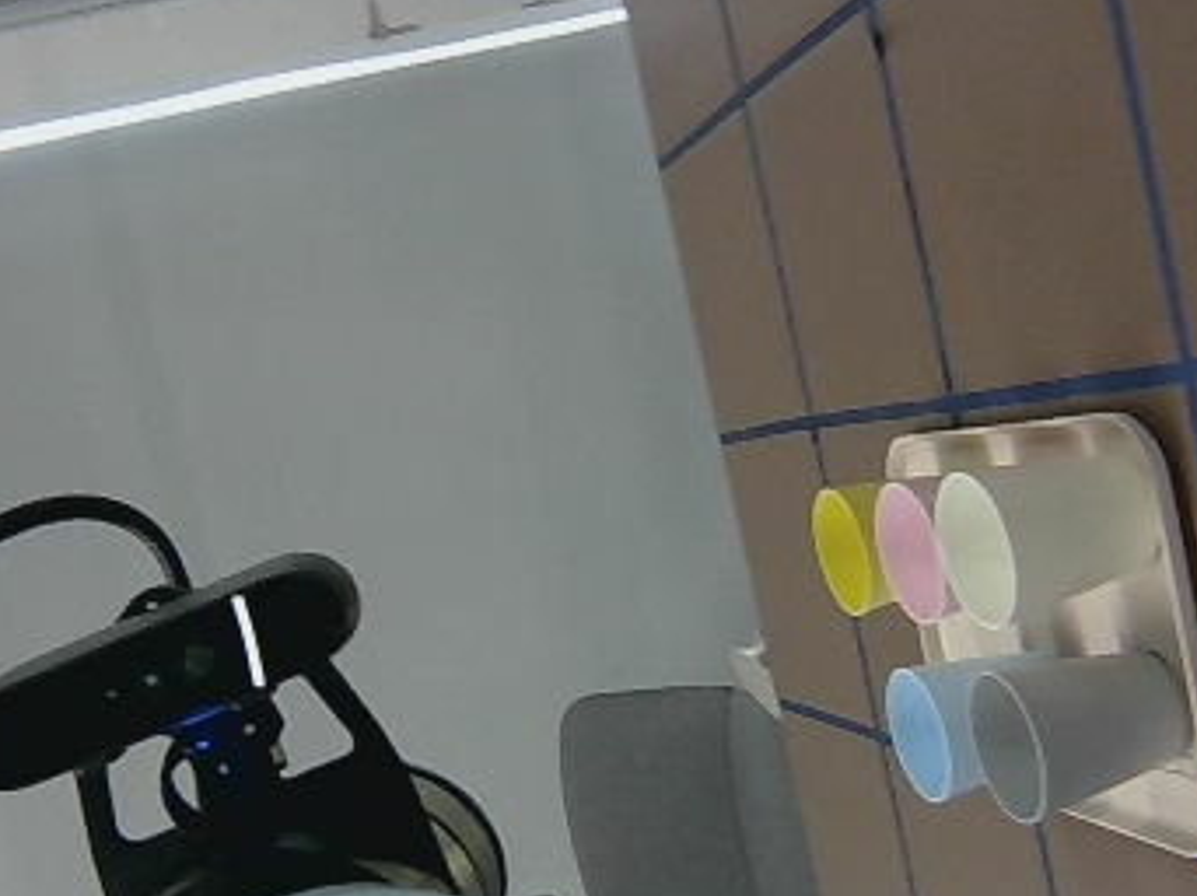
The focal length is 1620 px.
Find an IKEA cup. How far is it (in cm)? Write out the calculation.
Location: (1069, 726)
Opposite edges: (982, 764), (1170, 672)
Span in pixels = sqrt((1170 - 982)^2 + (764 - 672)^2) = 209 px
Real span ≈ 10.2 cm
Distance = focal length * real span / span in pixels = 1620 * 10.2 / 209 = 79.1 cm
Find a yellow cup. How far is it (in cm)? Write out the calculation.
Location: (845, 540)
Opposite edges: (841, 489), (858, 614)
Span in pixels = sqrt((858 - 841)^2 + (614 - 489)^2) = 126 px
Real span ≈ 7.5 cm
Distance = focal length * real span / span in pixels = 1620 * 7.5 / 126 = 96.4 cm
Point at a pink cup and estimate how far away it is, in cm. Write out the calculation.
Location: (915, 568)
Opposite edges: (902, 480), (919, 619)
Span in pixels = sqrt((919 - 902)^2 + (619 - 480)^2) = 140 px
Real span ≈ 7.8 cm
Distance = focal length * real span / span in pixels = 1620 * 7.8 / 140 = 90.3 cm
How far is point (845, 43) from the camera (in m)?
0.959
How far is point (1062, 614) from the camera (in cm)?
87.5
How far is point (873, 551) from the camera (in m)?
0.935
